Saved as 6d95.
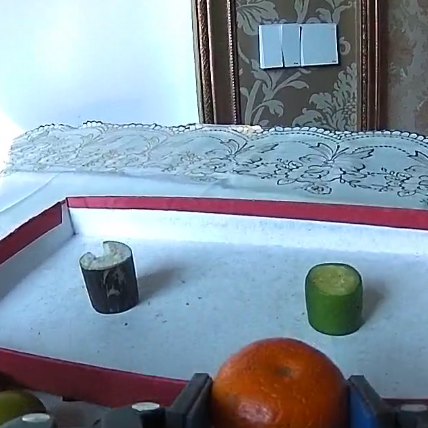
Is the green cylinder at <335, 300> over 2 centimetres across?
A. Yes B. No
A
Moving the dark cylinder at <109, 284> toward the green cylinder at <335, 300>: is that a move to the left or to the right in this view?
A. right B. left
A
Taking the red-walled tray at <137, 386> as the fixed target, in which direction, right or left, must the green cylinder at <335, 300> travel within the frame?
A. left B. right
A
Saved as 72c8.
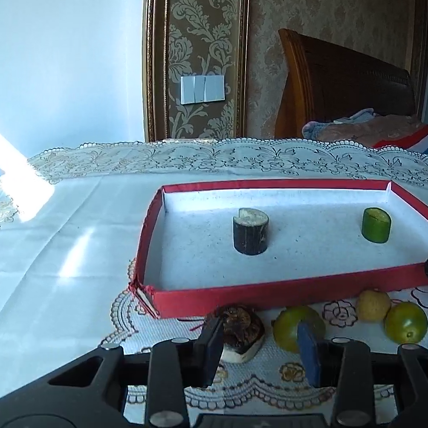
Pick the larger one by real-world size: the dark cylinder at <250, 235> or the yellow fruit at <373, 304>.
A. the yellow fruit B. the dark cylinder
B
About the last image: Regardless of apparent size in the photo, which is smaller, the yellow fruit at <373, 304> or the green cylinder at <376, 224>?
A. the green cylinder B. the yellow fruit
B
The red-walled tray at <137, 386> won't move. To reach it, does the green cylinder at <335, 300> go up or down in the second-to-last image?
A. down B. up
A
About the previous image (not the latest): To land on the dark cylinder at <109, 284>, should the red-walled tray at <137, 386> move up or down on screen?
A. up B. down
A
